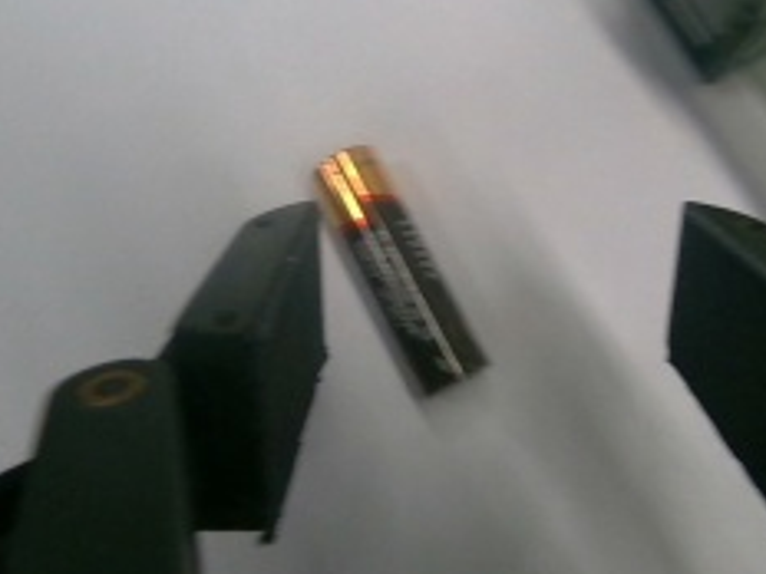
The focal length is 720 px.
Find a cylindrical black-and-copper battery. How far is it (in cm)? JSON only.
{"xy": [404, 282], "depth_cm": 13.1}
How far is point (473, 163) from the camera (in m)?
0.150
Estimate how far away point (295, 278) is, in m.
0.084
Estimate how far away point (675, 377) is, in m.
0.137
